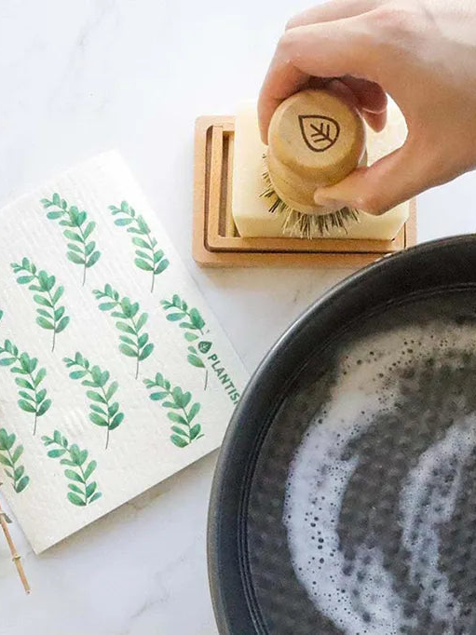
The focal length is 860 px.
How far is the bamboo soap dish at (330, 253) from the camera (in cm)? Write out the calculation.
Endpoints: (193, 202), (415, 204)
Real size ~ 14.8 cm
Size in the image = sqrt((415 - 193)**2 + (204 - 202)**2) = 222 px
Distance from the camera = focal length * real size / size in the image = 860 * 14.8 / 222 = 57.3 cm
